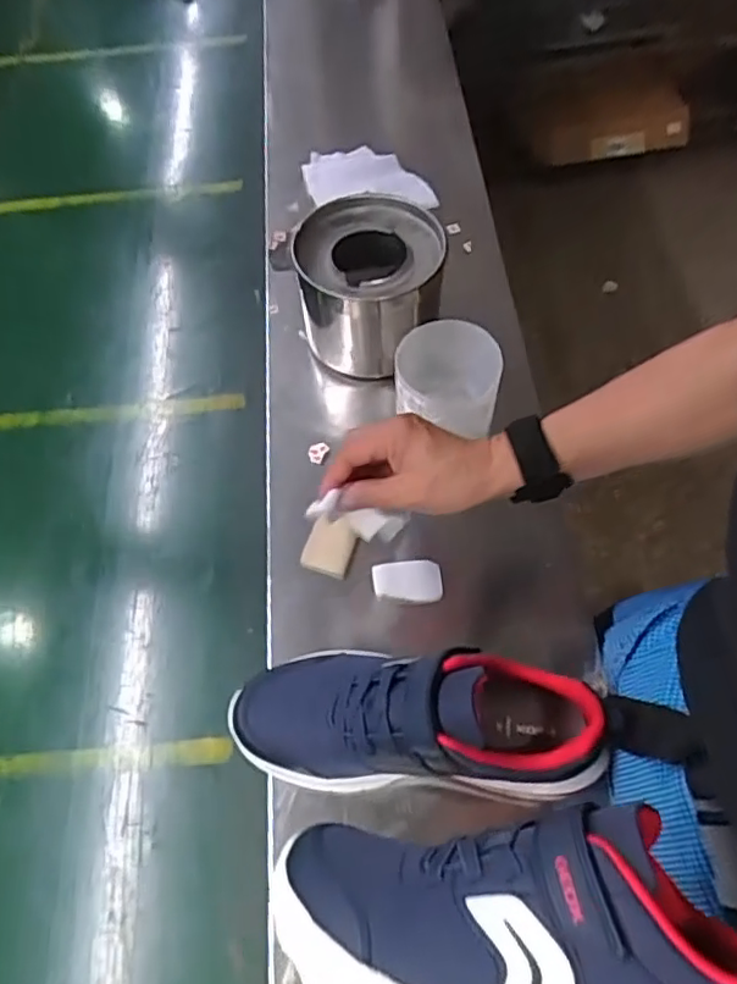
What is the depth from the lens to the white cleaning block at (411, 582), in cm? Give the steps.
Edge pixels: (372, 585), (442, 580)
Physical size across the line of sight ≈ 5.9 cm
Size in pixels = √((442 - 372)² + (585 - 580)²) = 70 px
Focal length ≈ 700 px
Depth = focal length · physical size / size in pixels = 700 · 5.9 / 70 = 59.0 cm
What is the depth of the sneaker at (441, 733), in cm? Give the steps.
Edge pixels: (228, 714), (605, 728)
Physical size across the line of sight ≈ 26.1 cm
Size in pixels = √((605 - 228)² + (728 - 714)²) = 377 px
Depth = focal length · physical size / size in pixels = 700 · 26.1 / 377 = 48.5 cm
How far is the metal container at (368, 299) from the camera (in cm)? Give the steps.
Edge pixels: (368, 194), (368, 380)
Physical size across the line of sight ≈ 19.0 cm
Size in pixels = 380 - 194 = 186 px
Depth = focal length · physical size / size in pixels = 700 · 19.0 / 186 = 71.5 cm
